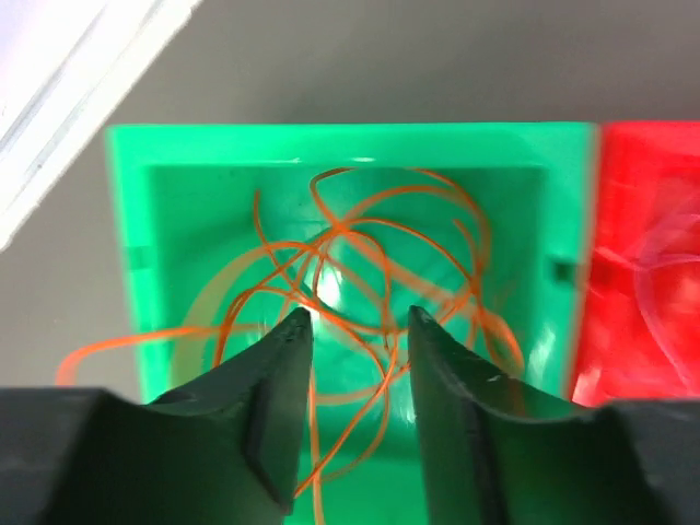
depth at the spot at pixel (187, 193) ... 0.13 meters.
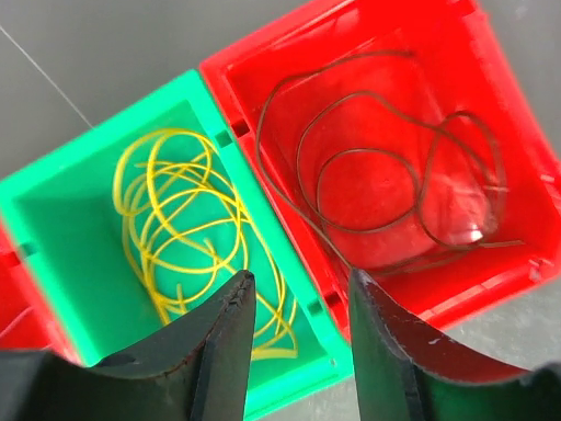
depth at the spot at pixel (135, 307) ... 0.27 meters.
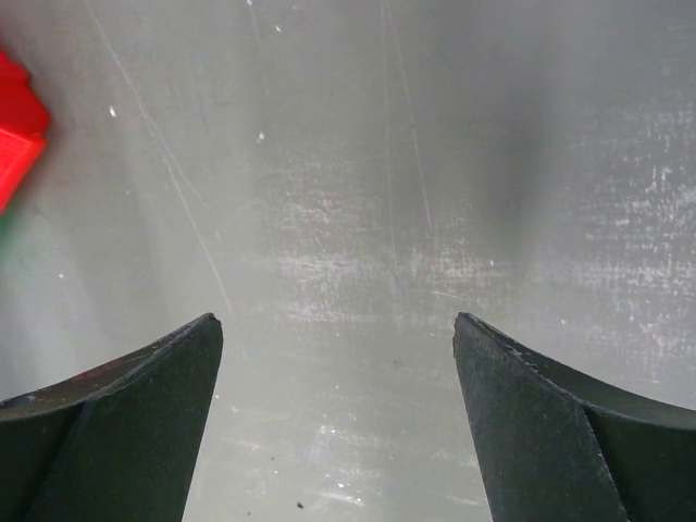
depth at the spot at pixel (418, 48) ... 0.19 meters.
